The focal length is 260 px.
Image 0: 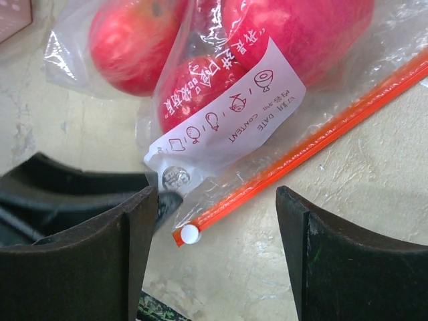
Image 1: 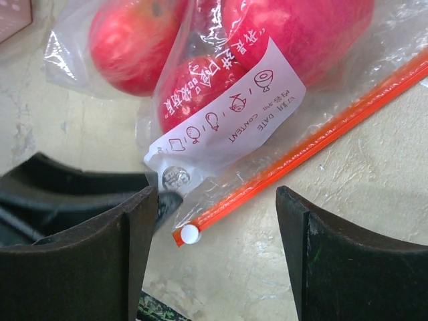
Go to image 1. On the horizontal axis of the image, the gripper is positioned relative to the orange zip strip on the left.
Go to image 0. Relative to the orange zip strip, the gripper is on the left.
